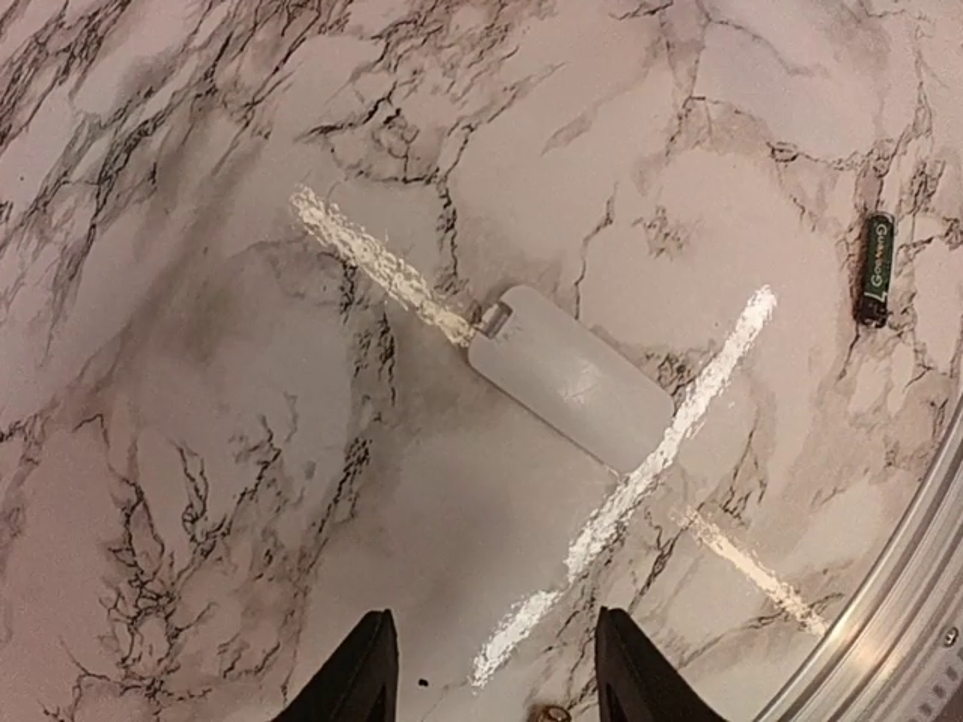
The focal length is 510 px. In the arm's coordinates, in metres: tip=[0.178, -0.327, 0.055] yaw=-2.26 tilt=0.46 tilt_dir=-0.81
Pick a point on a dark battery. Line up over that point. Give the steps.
Dark battery: at (880, 224)
Going straight down, the gripper lands at: (487, 560)
Gap right in the picture ≈ 0.142 m
Gap up in the picture ≈ 0.104 m
Picture right, in the arm's axes = (cos(yaw), sin(yaw)) = (cos(-2.26), sin(-2.26)) = (-0.636, -0.772)
Picture up, in the arm's axes = (-sin(yaw), cos(yaw)) = (0.772, -0.636)
Move = gap right × picture right + gap up × picture up = 0.142 × (-0.636, -0.772) + 0.104 × (0.772, -0.636) = (-0.010, -0.176) m
Goal = tip + move = (0.178, -0.327) + (-0.010, -0.176) = (0.168, -0.503) m
Distance to move = √((-0.010)² + (-0.176)²) = 0.176 m
Already lined up (within 0.02 m)? 0.176 ≥ 0.02, so no
